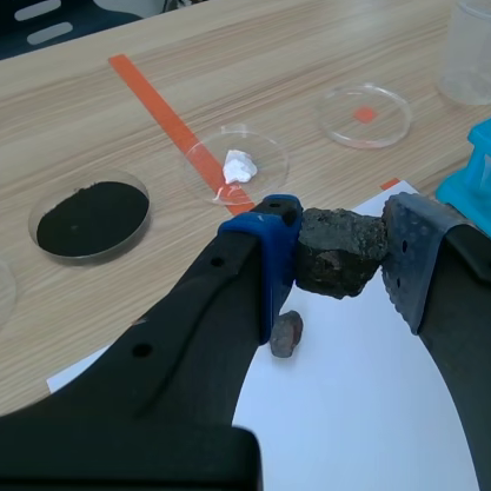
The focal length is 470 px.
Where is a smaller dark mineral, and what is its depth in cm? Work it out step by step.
Position in the image: (287, 329)
Edges: (280, 357), (292, 311)
Span in the image = √((292 - 280)² + (357 - 311)²) = 48 px
Actual span ≈ 2.8 cm
Depth = focal length × actual span / span in the image = 470 × 2.8 / 48 = 27.4 cm
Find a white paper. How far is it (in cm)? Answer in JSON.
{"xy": [356, 413], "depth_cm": 26.6}
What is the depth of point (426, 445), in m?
0.255
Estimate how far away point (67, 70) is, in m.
0.487
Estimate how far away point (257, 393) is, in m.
0.272
